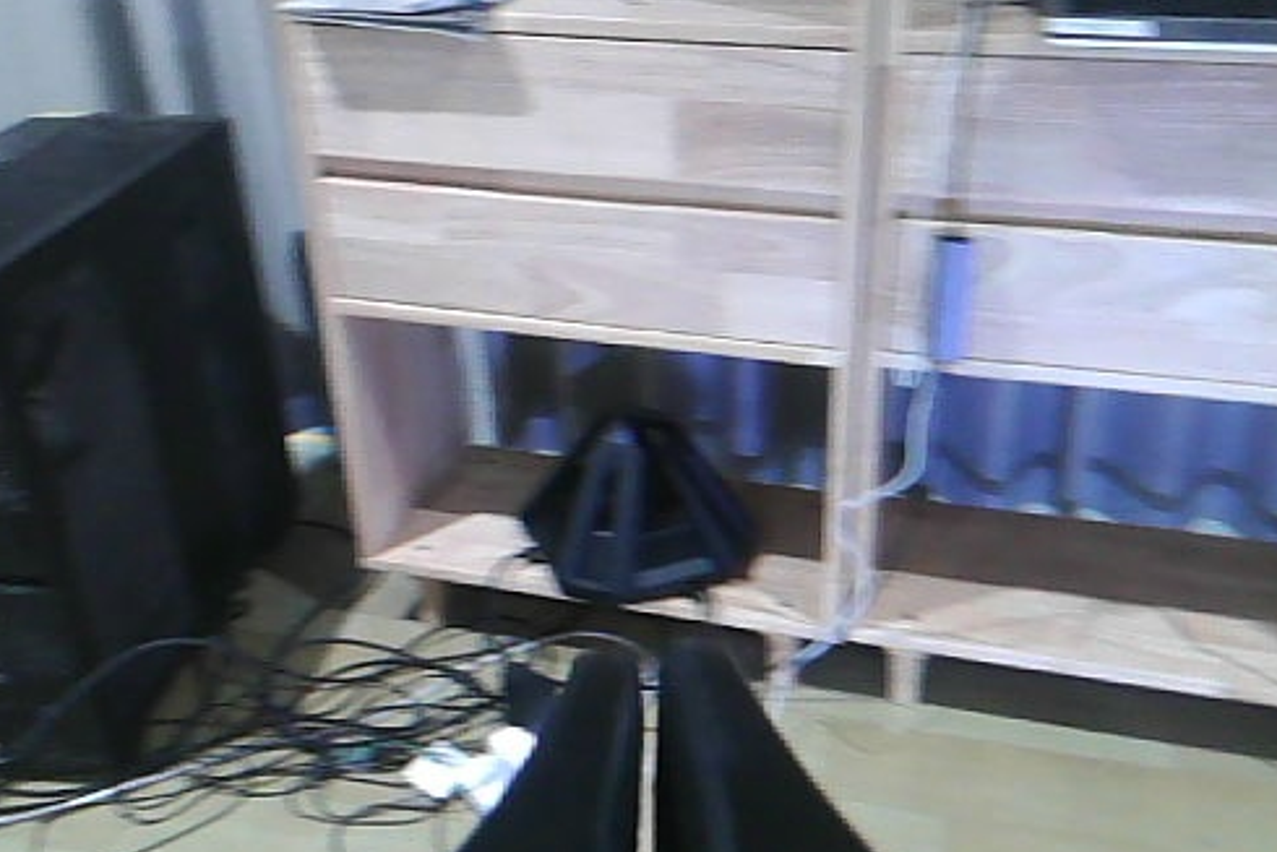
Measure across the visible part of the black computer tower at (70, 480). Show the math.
Actual span ≈ 75.7 cm
Edge pixels: (70, 118), (70, 775)
Span in the image = 775 - 118 = 657 px
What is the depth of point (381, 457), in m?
1.56
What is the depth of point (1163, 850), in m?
1.31
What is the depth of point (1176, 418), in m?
1.56
